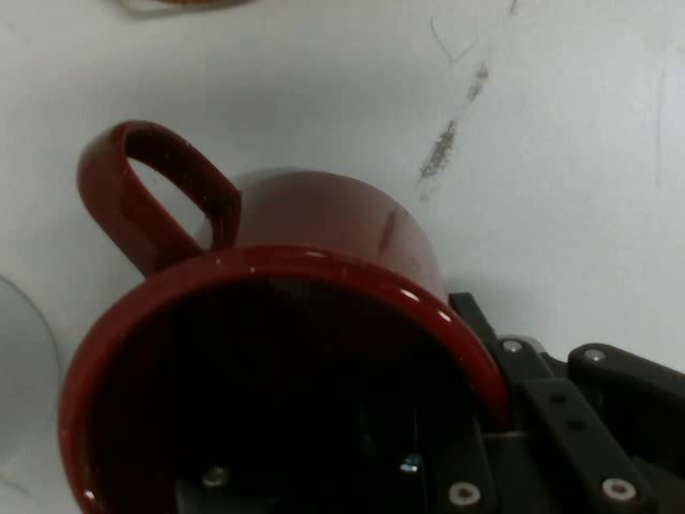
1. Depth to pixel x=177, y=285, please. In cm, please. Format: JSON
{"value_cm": 12.4}
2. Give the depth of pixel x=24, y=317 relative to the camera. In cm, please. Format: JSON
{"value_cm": 24.6}
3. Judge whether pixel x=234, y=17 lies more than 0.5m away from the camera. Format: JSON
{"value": false}
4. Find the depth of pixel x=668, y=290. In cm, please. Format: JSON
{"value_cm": 22.9}
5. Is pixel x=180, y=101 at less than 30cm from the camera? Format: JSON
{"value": true}
